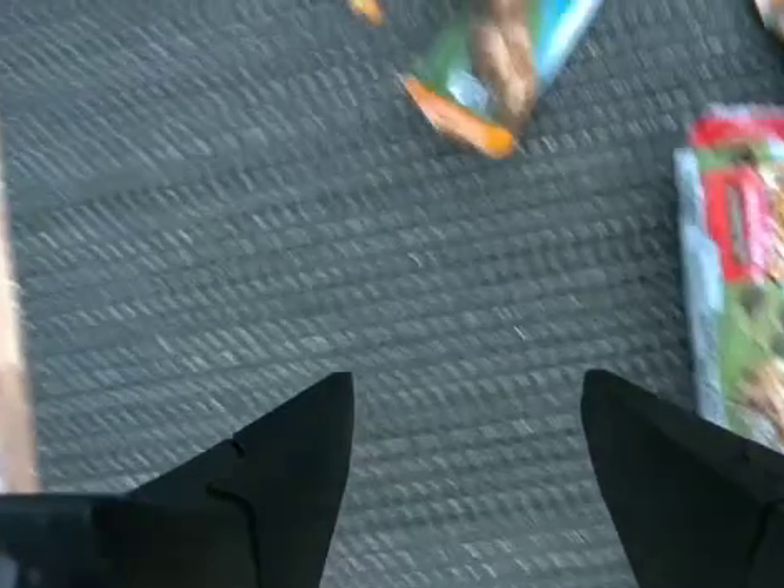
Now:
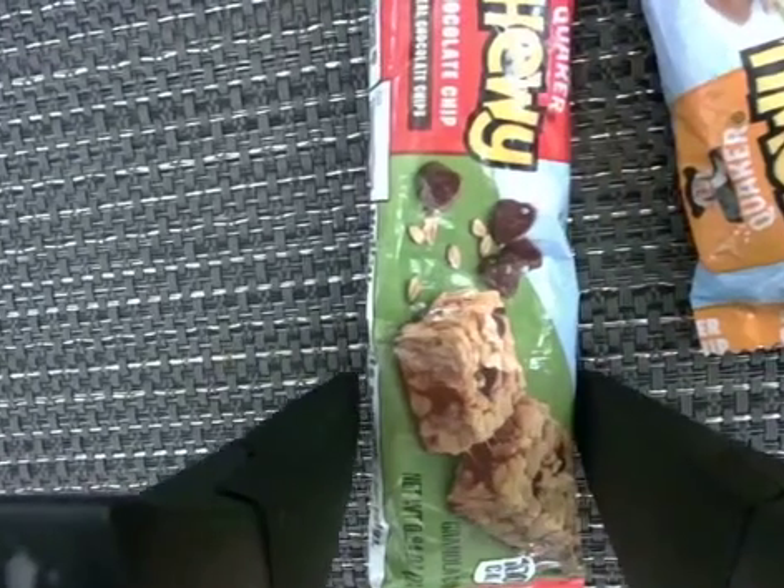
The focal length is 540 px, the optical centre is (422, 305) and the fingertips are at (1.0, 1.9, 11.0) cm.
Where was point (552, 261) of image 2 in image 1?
out of view
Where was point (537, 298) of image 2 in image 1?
out of view
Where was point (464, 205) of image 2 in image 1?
[767, 308]
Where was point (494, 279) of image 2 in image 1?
out of view
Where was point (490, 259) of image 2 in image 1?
[782, 342]
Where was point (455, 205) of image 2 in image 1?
[763, 309]
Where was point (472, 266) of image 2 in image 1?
[773, 347]
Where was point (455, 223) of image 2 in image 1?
[763, 320]
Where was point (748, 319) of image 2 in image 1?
out of view
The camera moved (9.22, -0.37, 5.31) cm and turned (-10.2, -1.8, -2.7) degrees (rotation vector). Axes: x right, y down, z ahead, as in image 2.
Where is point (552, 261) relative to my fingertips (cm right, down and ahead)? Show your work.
Match in image 1: out of view, so can't triangulate
Depth by eye ~ 9.3 cm
Right of the camera = (x - centre x) * depth / focal length = (552 - 422) * 9.3 / 540 = 2.2 cm
Down from the camera = (y - centre y) * depth / focal length = (261 - 305) * 9.3 / 540 = -0.8 cm
Offset = (right, down, depth) - fingertips = (2.2, -0.8, 9.3) - (1.0, 1.9, 11.0) = (1.2, -2.7, -1.7) cm
Is that point where the fingertips would close? no
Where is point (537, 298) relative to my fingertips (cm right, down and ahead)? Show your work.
Match in image 1: out of view, so can't triangulate
Depth by eye ~ 9.4 cm
Right of the camera = (x - centre x) * depth / focal length = (537 - 422) * 9.4 / 540 = 2.0 cm
Down from the camera = (y - centre y) * depth / focal length = (298 - 305) * 9.4 / 540 = -0.1 cm
Offset = (right, down, depth) - fingertips = (2.0, -0.1, 9.4) - (1.0, 1.9, 11.0) = (1.0, -2.0, -1.6) cm
Is that point where the fingertips would close? no
